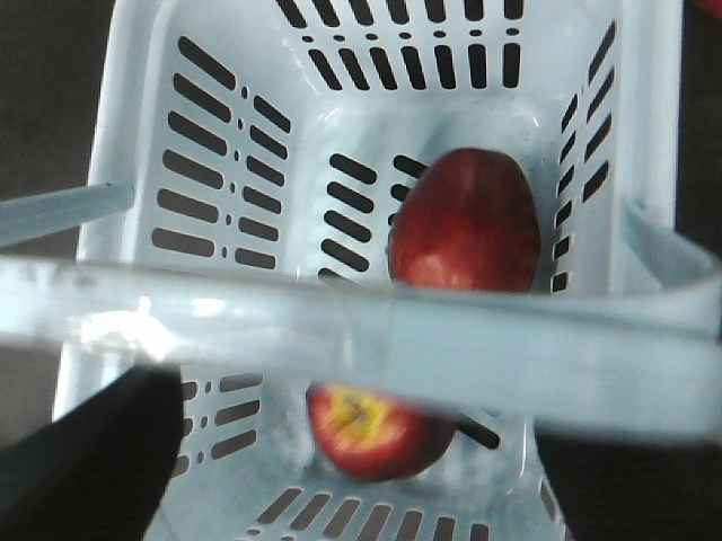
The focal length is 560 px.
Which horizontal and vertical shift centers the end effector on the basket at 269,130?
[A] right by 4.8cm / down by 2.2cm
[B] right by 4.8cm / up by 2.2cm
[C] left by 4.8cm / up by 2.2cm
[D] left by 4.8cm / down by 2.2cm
C
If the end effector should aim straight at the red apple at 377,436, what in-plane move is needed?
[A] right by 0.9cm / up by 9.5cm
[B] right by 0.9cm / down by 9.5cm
B
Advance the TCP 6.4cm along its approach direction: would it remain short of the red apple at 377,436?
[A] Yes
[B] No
A
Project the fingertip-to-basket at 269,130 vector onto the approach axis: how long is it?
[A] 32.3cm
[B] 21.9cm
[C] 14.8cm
B
